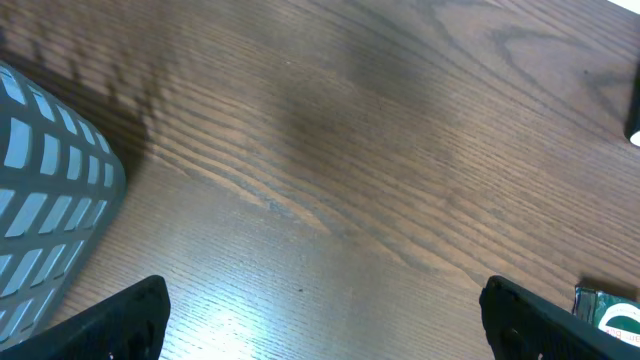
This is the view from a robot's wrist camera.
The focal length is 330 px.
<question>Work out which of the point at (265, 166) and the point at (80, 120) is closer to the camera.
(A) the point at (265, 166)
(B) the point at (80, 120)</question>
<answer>B</answer>
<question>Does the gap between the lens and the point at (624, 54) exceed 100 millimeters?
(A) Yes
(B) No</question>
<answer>A</answer>
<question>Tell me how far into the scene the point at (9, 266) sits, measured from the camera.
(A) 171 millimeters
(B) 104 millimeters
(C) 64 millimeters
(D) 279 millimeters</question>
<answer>A</answer>
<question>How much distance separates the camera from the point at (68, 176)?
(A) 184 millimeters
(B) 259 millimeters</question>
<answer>A</answer>
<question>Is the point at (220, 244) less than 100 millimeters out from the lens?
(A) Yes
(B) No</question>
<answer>B</answer>
